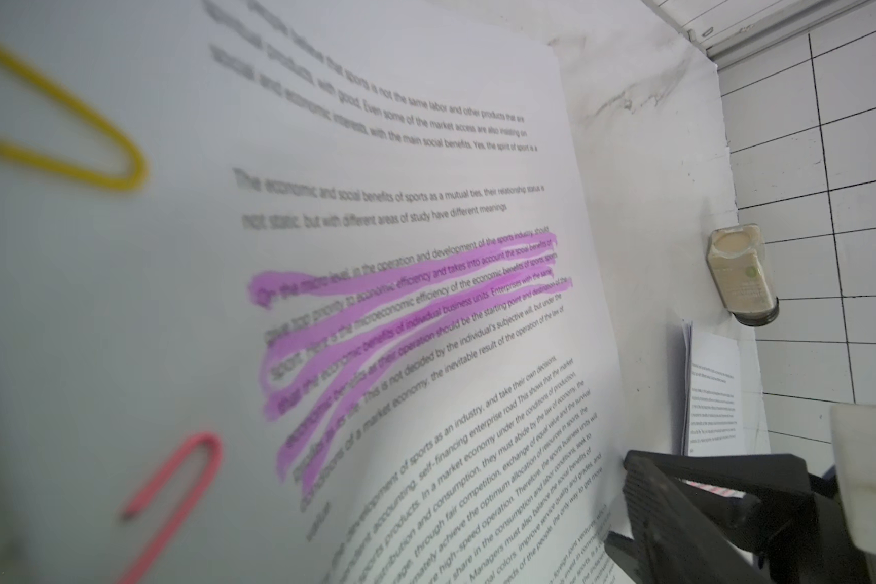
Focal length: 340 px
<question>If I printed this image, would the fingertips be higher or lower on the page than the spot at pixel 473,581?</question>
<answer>Higher</answer>
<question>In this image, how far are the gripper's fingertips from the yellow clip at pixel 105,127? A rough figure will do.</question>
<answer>112 mm</answer>
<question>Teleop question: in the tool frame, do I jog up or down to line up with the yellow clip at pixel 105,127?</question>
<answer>Up</answer>
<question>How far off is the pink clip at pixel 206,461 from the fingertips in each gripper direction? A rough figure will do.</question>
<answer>61 mm left, then 22 mm up, then 13 mm back</answer>
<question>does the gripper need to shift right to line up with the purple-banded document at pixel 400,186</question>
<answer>No</answer>
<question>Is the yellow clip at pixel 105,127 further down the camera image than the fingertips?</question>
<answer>No</answer>
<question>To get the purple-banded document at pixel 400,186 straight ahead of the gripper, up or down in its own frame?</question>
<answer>Up</answer>
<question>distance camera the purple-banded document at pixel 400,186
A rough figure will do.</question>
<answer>112 mm</answer>
